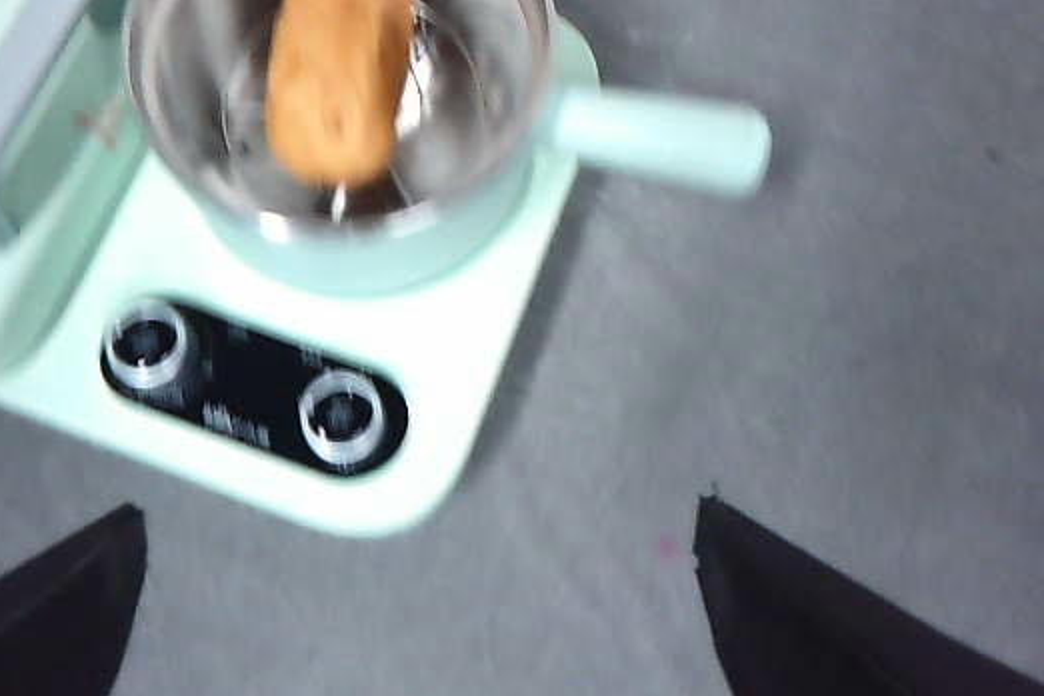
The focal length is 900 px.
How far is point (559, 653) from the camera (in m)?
0.40
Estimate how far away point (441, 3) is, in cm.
35.3
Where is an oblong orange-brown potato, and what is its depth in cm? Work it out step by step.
Location: (345, 23)
Endpoints: (271, 56), (404, 74)
Span in the image = sqrt((404 - 271)**2 + (74 - 56)**2) = 134 px
Actual span ~ 4.8 cm
Distance = focal length * actual span / span in the image = 900 * 4.8 / 134 = 32.2 cm
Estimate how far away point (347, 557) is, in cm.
41.0
